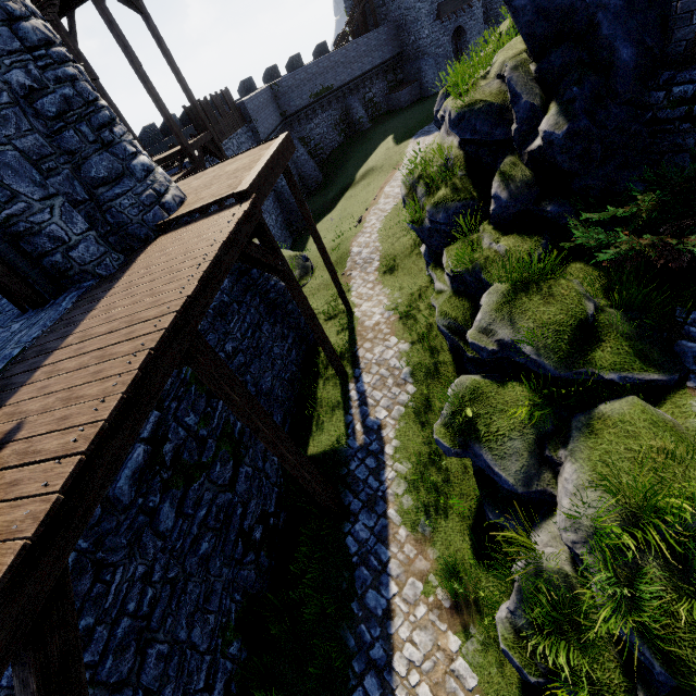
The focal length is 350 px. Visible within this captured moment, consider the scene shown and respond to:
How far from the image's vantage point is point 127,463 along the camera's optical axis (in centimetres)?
563

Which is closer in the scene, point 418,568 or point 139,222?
point 418,568

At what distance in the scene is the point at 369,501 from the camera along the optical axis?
7.81 m

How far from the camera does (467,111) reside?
331 inches

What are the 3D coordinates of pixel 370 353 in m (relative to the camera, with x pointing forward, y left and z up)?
(10.81, -0.69, -0.19)

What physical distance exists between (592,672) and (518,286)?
557cm

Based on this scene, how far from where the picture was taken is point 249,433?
27.5ft

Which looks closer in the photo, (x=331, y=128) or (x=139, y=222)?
(x=139, y=222)

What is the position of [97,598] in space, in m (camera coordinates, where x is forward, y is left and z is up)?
(4.72, 3.40, -3.40)

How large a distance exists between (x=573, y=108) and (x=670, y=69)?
5.79 ft

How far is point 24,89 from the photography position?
6.04 meters

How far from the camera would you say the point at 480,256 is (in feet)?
26.0

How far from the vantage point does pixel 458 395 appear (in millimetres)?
6746

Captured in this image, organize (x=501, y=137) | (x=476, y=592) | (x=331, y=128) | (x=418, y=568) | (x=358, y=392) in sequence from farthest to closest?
(x=331, y=128)
(x=358, y=392)
(x=501, y=137)
(x=418, y=568)
(x=476, y=592)

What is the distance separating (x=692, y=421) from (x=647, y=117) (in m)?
5.71

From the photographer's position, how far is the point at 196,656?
5.45 meters

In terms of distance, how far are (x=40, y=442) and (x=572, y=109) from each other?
30.3 feet

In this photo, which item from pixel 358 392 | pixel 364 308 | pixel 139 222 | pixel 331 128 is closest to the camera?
pixel 139 222

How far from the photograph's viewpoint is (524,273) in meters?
6.91

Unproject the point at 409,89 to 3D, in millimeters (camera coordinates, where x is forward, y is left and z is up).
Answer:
(36094, -6373, 26788)

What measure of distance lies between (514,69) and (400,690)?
11.8 metres

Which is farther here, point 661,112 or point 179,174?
point 179,174

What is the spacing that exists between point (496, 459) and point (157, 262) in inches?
265
